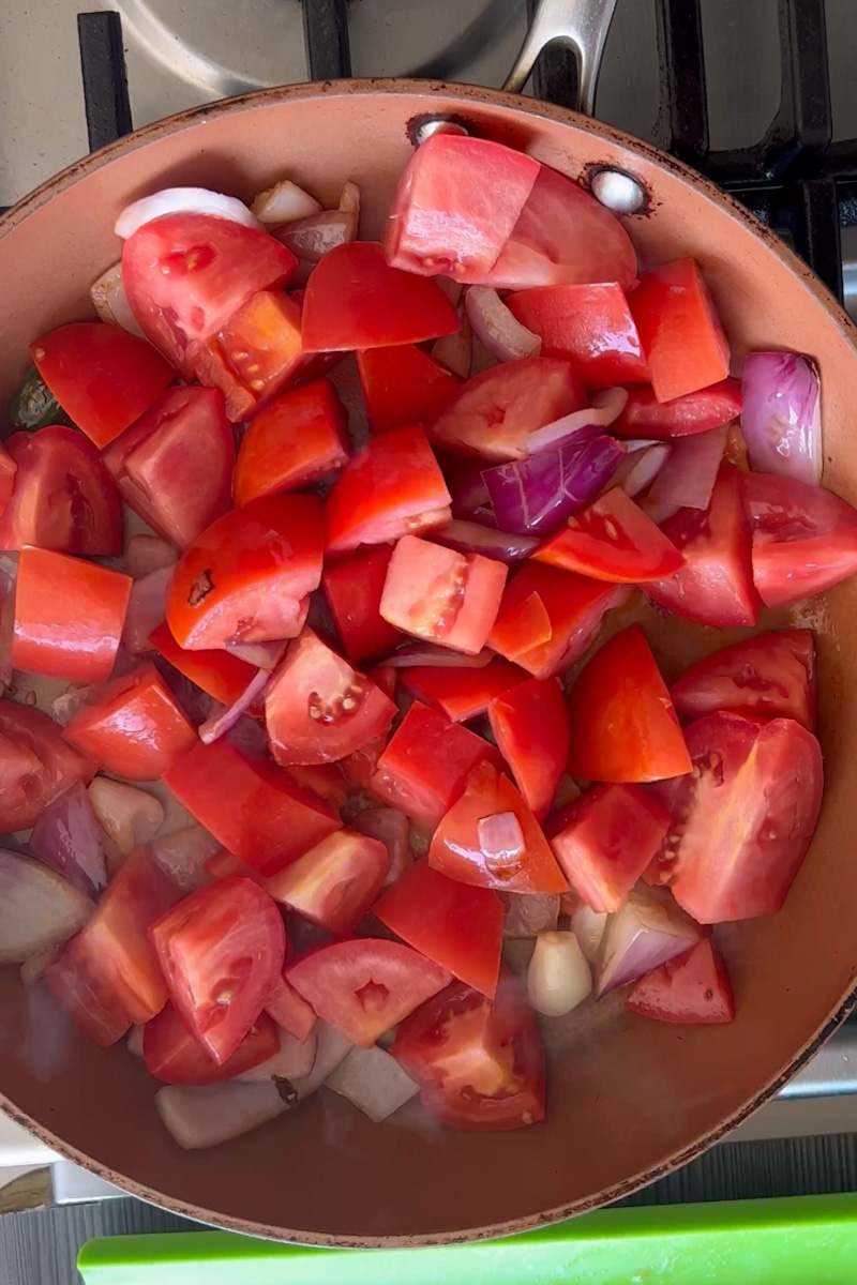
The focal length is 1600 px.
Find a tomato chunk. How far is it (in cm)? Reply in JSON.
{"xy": [221, 960], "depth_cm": 39.2}
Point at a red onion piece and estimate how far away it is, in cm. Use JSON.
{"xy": [783, 416], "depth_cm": 40.1}
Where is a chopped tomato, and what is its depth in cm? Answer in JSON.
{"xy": [745, 816], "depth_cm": 40.0}
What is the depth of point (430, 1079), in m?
0.411
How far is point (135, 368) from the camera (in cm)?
40.2
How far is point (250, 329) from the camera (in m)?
0.396
